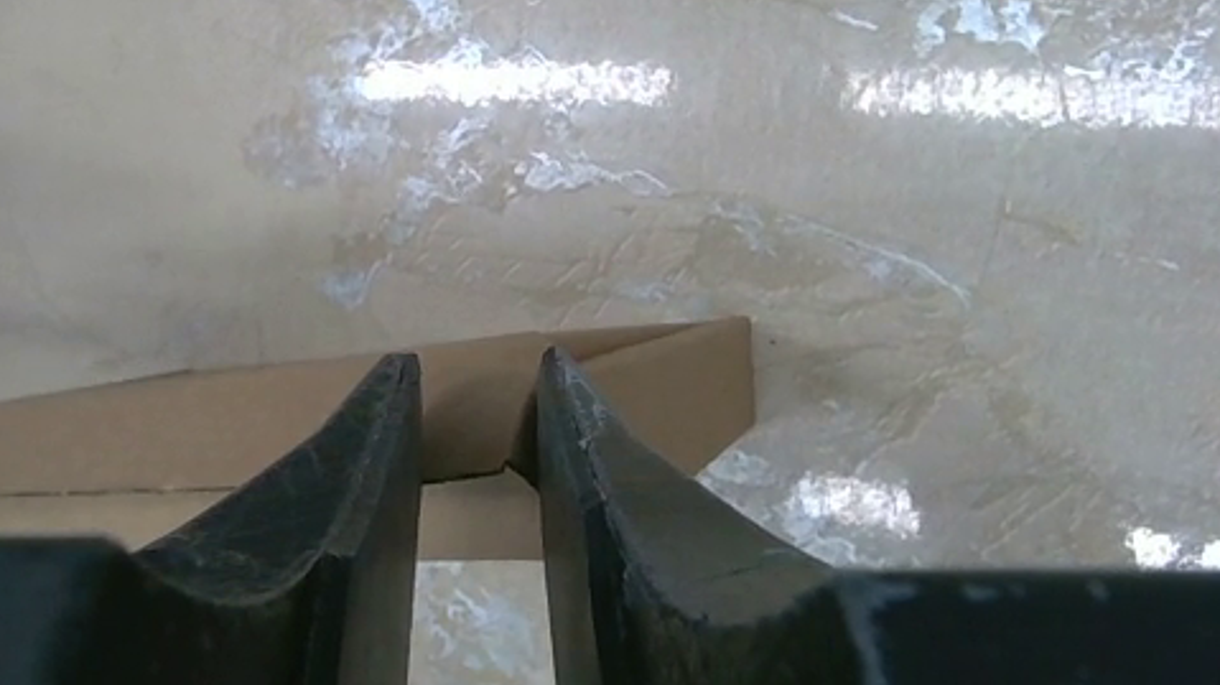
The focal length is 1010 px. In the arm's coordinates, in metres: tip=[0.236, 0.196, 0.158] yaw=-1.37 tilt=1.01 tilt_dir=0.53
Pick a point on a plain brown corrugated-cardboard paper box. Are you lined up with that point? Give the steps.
Plain brown corrugated-cardboard paper box: pixel (120, 459)
Where the gripper would land if it went straight down: (613, 360)
Offset right in the picture ≈ -0.074 m
Offset up in the picture ≈ -0.018 m
Picture right, in the arm's axes = (cos(yaw), sin(yaw)) = (cos(-1.37), sin(-1.37)) = (0.199, -0.980)
Picture up, in the arm's axes = (-sin(yaw), cos(yaw)) = (0.980, 0.199)
Move = offset right * picture right + offset up * picture up = -0.074 * (0.199, -0.980) + (-0.018) * (0.980, 0.199) = (-0.032, 0.069) m
Goal = tip + move = (0.236, 0.196) + (-0.032, 0.069) = (0.204, 0.265) m
Distance to move = sqrt((-0.032)^2 + 0.069^2) = 0.076 m
Lined up (within 0.02 m)? 0.076 >= 0.02, so no
